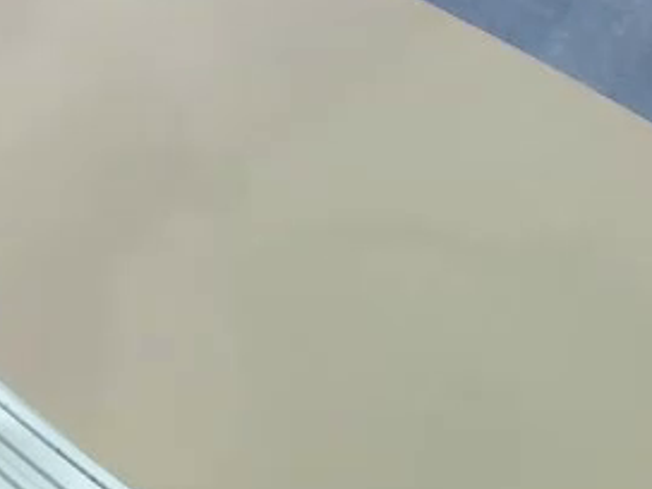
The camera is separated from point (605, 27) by 205.8 cm.
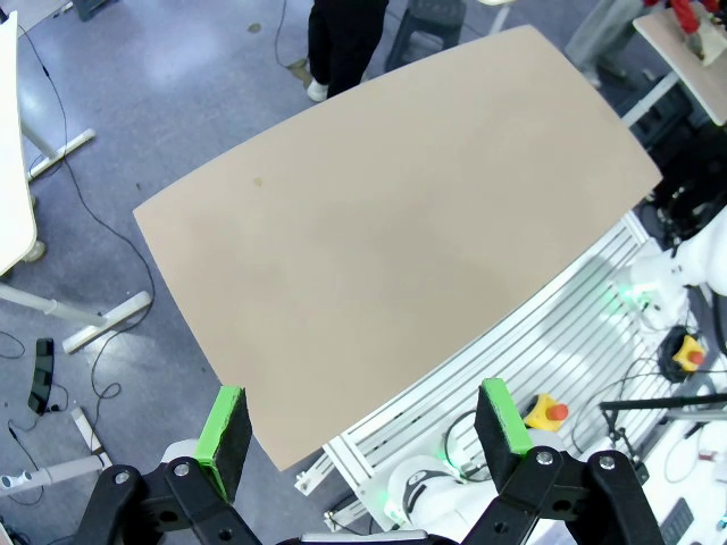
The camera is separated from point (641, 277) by 92.6 cm.
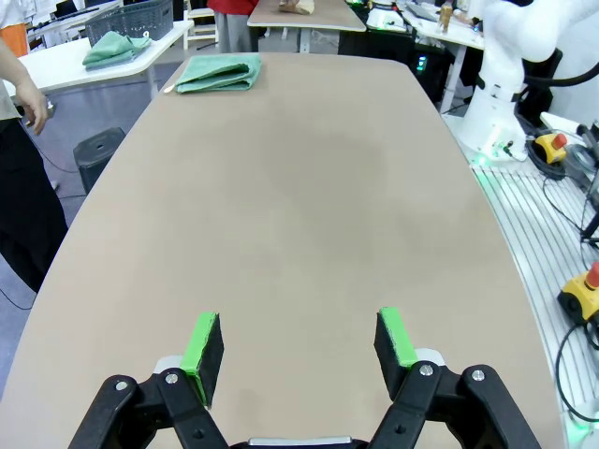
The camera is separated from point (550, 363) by 41.8 cm.
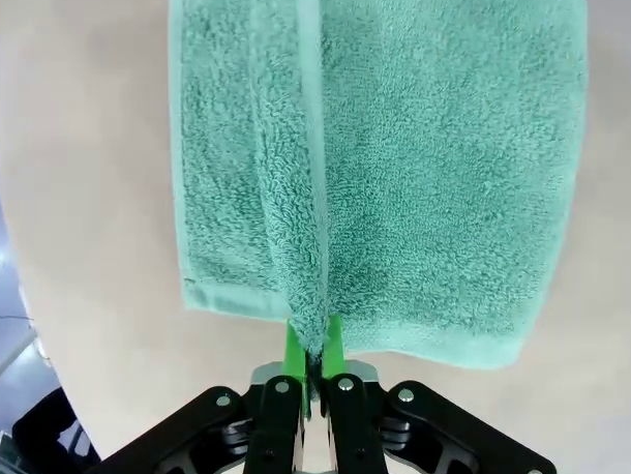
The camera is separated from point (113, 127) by 15.9 cm.
